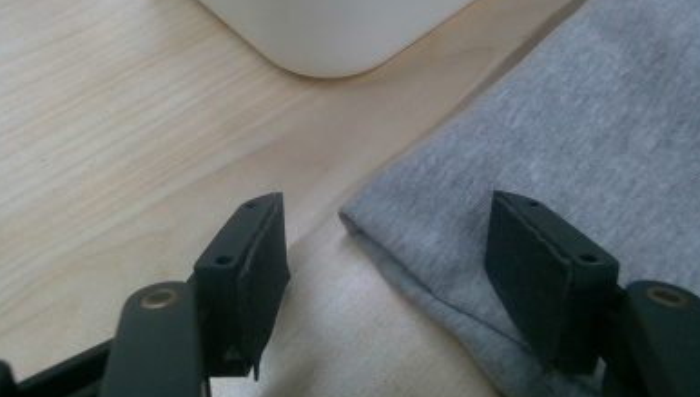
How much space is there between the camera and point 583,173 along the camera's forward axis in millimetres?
103

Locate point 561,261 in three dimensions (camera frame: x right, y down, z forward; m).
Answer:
(0.037, 0.011, 0.069)

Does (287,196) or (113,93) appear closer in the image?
(287,196)

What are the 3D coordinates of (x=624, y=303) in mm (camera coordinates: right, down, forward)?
(45, 17, 64)

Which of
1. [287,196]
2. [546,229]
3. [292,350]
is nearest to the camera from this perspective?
[546,229]

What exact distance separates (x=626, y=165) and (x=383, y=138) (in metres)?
0.070

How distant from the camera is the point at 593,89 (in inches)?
4.67

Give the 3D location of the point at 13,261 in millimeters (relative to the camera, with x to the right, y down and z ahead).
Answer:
(-101, 19, 117)

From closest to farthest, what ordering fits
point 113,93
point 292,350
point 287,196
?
point 292,350 → point 287,196 → point 113,93

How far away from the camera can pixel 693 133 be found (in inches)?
4.28

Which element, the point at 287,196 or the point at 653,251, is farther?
the point at 287,196

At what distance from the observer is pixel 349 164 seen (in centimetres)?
13.0

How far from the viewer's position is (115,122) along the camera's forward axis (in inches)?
5.56

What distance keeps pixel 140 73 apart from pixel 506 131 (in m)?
0.136

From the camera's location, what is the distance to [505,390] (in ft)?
0.267

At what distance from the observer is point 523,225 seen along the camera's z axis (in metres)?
0.080

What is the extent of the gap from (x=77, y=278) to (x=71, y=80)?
0.273ft

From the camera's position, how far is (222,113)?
0.466 feet

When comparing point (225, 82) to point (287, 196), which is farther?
point (225, 82)

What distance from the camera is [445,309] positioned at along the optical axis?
0.091 m

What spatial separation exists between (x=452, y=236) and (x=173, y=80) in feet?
0.396

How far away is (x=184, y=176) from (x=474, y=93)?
0.347 ft
